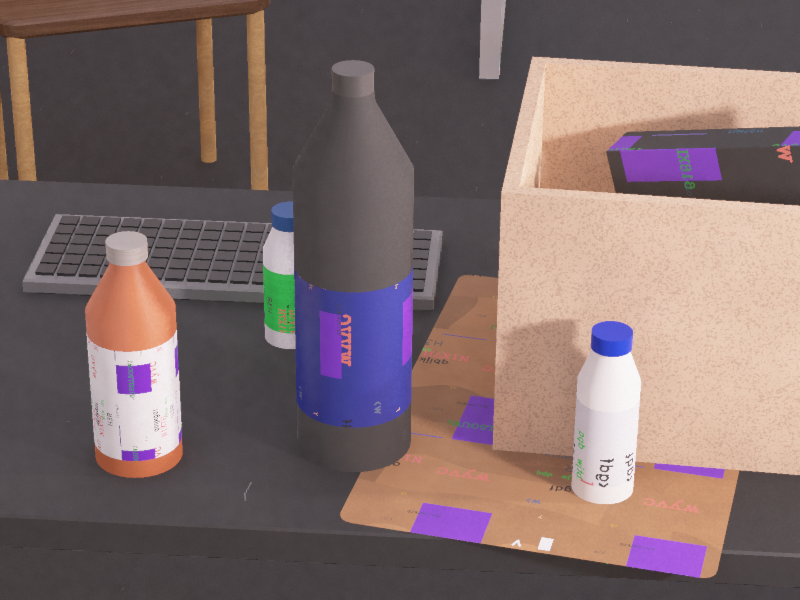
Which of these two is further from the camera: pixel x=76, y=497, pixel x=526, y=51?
pixel x=526, y=51
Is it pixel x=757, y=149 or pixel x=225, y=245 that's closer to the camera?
pixel x=757, y=149
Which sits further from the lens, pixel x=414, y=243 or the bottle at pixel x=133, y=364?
pixel x=414, y=243
